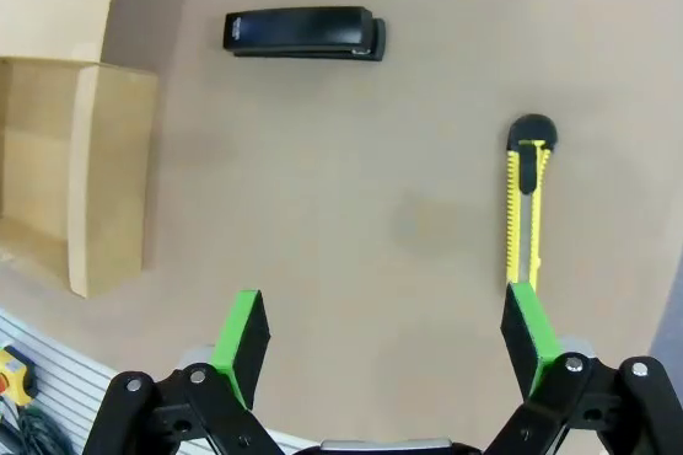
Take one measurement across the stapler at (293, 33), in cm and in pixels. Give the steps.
Actual size ≈ 12.0 cm
Opposite edges: (224, 33), (385, 33)
Apparent size = 385 − 224 = 161 px
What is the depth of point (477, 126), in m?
0.327
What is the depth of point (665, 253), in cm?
32.0
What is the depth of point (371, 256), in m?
0.343
